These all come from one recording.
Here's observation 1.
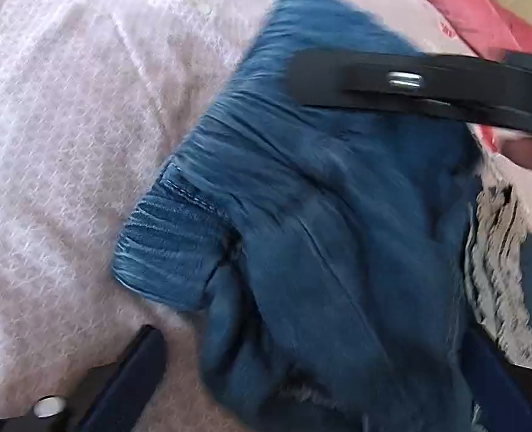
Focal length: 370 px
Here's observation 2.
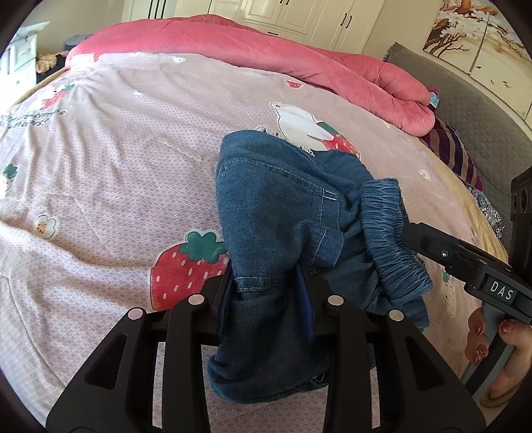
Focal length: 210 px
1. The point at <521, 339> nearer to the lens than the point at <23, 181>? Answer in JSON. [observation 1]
{"estimate": false}
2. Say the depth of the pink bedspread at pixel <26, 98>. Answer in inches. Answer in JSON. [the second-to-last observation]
{"estimate_in": 4.6}
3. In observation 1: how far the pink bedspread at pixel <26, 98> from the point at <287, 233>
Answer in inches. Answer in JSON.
{"estimate_in": 4.3}
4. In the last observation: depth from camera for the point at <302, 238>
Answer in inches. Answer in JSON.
{"estimate_in": 4.5}
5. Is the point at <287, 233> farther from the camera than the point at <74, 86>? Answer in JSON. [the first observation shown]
{"estimate": false}
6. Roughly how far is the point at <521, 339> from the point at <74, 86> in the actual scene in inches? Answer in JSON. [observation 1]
{"estimate_in": 11.8}
